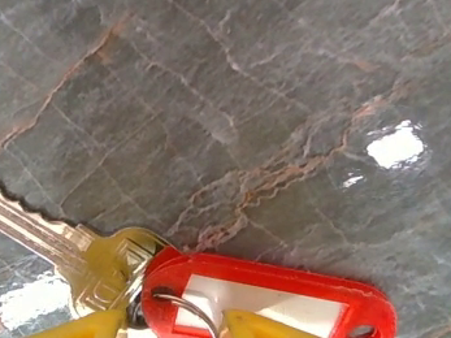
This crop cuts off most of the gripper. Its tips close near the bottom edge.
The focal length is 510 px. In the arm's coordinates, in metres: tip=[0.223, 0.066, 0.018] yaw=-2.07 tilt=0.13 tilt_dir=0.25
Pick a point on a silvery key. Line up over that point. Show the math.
Silvery key: pixel (31, 224)
Where the gripper would land: (176, 318)
Error right in the image ≈ -0.028 m
Error up in the image ≈ 0.018 m
Image right, in the arm's axes = (cos(yaw), sin(yaw)) = (cos(-2.07), sin(-2.07)) = (-0.479, -0.878)
Image up, in the arm's axes = (-sin(yaw), cos(yaw)) = (0.878, -0.479)
Move = error right * image right + error up * image up = -0.028 * (-0.479, -0.878) + 0.018 * (0.878, -0.479) = (0.029, 0.016) m
Target = tip + move = (0.223, 0.066) + (0.029, 0.016) = (0.252, 0.082) m
Distance to move = sqrt(0.029^2 + 0.016^2) = 0.033 m
Lined up to begin with (within 0.02 m)? 0.033 >= 0.02, so no
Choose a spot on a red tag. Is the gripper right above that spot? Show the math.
Red tag: pixel (272, 304)
Where the gripper would land: (176, 318)
Error right in the image ≈ 0.017 m
Error up in the image ≈ 0.004 m
Image right, in the arm's axes = (cos(yaw), sin(yaw)) = (cos(-2.07), sin(-2.07)) = (-0.479, -0.878)
Image up, in the arm's axes = (-sin(yaw), cos(yaw)) = (0.878, -0.479)
Move = error right * image right + error up * image up = 0.017 * (-0.479, -0.878) + 0.004 * (0.878, -0.479) = (-0.005, -0.017) m
Target = tip + move = (0.223, 0.066) + (-0.005, -0.017) = (0.218, 0.049) m
Distance to move = sqrt((-0.005)^2 + (-0.017)^2) = 0.018 m
Lined up (within 0.02 m)? 0.018 < 0.02, so yes
